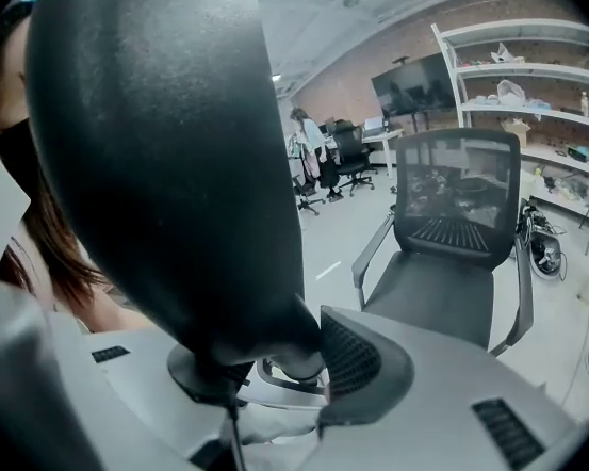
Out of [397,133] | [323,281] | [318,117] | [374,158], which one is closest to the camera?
[323,281]

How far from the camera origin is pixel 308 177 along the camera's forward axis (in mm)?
2311

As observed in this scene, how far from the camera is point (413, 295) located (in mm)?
559

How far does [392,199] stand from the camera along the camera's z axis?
207.8 centimetres

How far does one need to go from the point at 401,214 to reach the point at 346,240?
1.179m

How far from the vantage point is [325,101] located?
11.361 ft

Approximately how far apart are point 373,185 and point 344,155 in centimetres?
80.0

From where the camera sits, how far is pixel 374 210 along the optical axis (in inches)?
80.94

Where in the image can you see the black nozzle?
(159,144)

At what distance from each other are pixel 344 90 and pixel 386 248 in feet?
12.190

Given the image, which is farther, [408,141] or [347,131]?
[347,131]

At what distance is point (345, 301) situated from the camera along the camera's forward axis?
1238 millimetres

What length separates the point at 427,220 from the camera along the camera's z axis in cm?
57.1

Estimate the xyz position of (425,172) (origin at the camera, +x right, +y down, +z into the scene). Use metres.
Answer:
(0.535, -0.253, 0.526)

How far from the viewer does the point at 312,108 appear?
3.959 metres

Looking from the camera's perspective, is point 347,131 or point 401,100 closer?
point 401,100

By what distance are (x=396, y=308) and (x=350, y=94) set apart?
164.24 inches

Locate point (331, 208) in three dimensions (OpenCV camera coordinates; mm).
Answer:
(603, -436, 2547)
